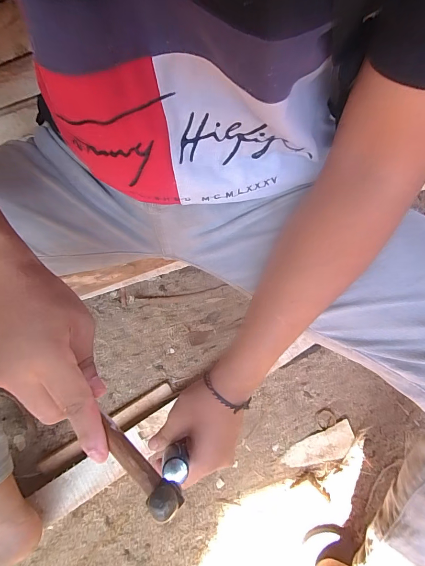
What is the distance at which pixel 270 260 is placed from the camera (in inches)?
11.42

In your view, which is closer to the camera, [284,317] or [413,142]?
[413,142]

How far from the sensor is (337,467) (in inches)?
20.16

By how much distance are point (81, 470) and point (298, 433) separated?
13.40 inches

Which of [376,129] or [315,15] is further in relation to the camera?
[376,129]

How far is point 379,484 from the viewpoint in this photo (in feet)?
1.667

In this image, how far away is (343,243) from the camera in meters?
0.235

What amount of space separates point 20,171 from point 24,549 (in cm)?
46.2

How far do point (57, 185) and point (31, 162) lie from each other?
3.9 cm

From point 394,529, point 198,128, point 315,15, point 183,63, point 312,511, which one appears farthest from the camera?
point 312,511

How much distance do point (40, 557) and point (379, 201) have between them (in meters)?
0.648

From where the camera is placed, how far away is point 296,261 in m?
0.256

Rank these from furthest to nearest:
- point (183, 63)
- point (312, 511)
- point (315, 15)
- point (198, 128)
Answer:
point (312, 511)
point (198, 128)
point (183, 63)
point (315, 15)

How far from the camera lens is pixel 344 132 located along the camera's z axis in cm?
21.7

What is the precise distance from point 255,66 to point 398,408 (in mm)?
575

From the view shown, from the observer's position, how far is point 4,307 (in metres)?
0.221

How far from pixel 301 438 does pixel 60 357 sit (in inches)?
17.59

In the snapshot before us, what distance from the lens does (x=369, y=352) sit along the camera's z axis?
28.2cm

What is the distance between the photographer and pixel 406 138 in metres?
0.193

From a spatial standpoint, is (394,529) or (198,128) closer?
(198,128)

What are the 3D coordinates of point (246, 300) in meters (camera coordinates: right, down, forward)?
(0.064, 0.033, 0.601)

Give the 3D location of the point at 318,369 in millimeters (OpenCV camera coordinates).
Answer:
(184, 151, 559)

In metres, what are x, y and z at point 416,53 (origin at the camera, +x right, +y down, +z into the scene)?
(0.105, -0.118, 0.165)
